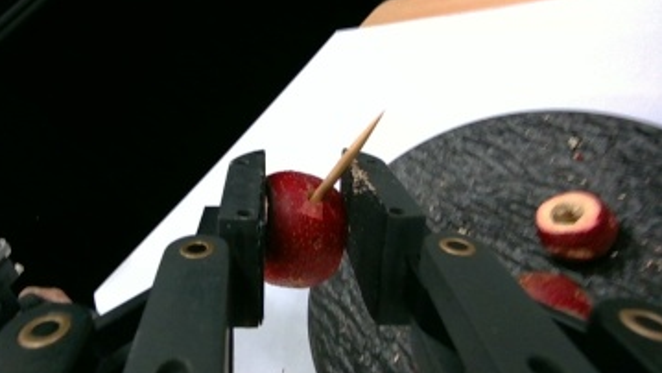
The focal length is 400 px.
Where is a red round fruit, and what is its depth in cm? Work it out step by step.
Location: (305, 231)
Edges: (303, 287), (308, 175)
Apparent size = √((308 - 303)² + (287 - 175)²) = 112 px
Actual size ≈ 2.8 cm
Distance from the camera = focal length · actual size / apparent size = 400 · 2.8 / 112 = 10.0 cm
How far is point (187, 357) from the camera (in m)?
0.044
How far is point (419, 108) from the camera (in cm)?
35.4
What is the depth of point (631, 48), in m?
0.253
